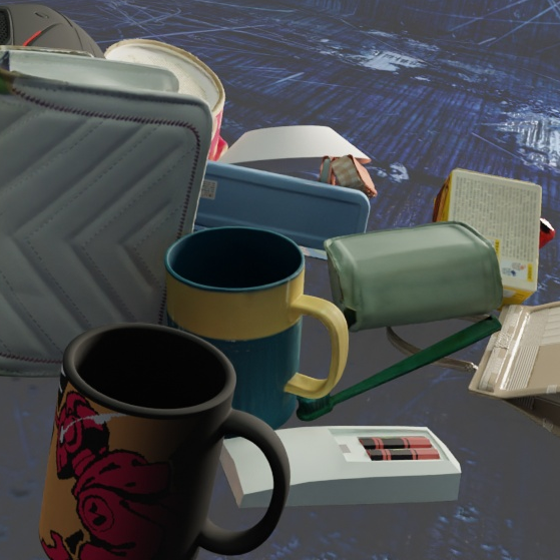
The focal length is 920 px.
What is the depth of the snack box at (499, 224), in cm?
82.2
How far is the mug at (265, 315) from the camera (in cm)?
55.6
